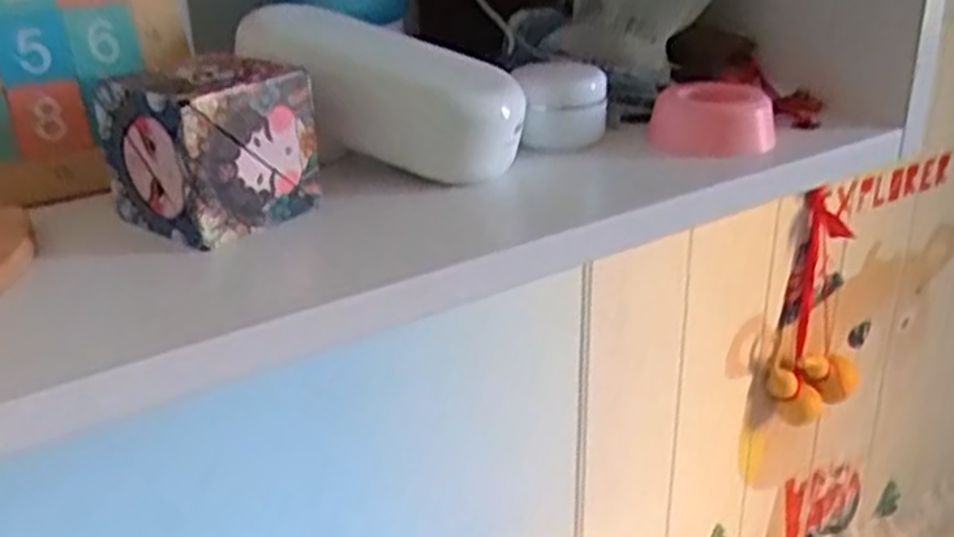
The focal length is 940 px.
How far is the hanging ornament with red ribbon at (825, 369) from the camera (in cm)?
96.5
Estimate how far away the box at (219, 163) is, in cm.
38.7
